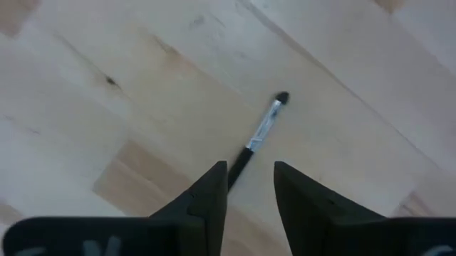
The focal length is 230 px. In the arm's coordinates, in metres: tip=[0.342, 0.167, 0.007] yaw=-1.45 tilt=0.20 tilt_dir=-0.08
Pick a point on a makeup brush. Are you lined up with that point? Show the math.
Makeup brush: at (260, 135)
Where the gripper would land: (246, 156)
Gap right in the picture ≈ 0.008 m
Gap up in the picture ≈ 0.012 m
Picture right, in the arm's axes = (cos(yaw), sin(yaw)) = (cos(-1.45), sin(-1.45)) = (0.121, -0.993)
Picture up, in the arm's axes = (-sin(yaw), cos(yaw)) = (0.993, 0.121)
Move = gap right × picture right + gap up × picture up = 0.008 × (0.121, -0.993) + 0.012 × (0.993, 0.121) = (0.013, -0.006) m
New position = tip + move = (0.342, 0.167) + (0.013, -0.006) = (0.355, 0.161) m
Distance to move = √(0.013² + (-0.006)²) = 0.014 m
Lined up (within 0.02 m)? 0.014 < 0.02, so yes
